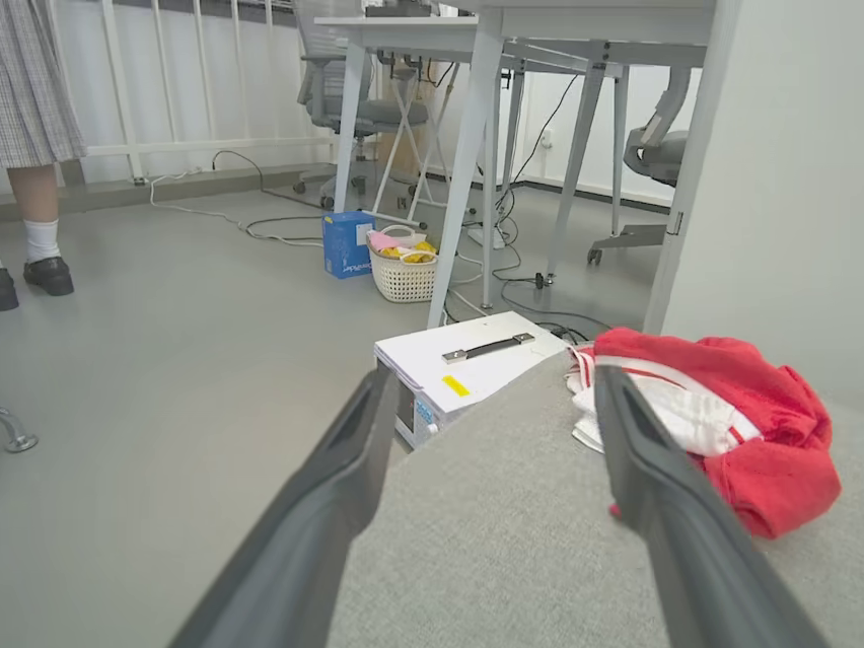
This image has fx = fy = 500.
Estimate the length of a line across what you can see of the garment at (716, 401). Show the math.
True size ≈ 16.8 cm
Edge pixels: (636, 331), (832, 503)
Apparent size = √((832 - 636)² + (503 - 331)²) = 261 px
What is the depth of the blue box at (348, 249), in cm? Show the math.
True size ≈ 21.3 cm
Edge pixels: (348, 211), (348, 277)
Apparent size = 277 - 211 = 66 px
Depth = focal length × true size / apparent size = 500 × 21.3 / 66 = 161.4 cm
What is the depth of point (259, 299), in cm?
152.2
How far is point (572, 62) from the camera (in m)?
1.38
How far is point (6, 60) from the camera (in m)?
1.03
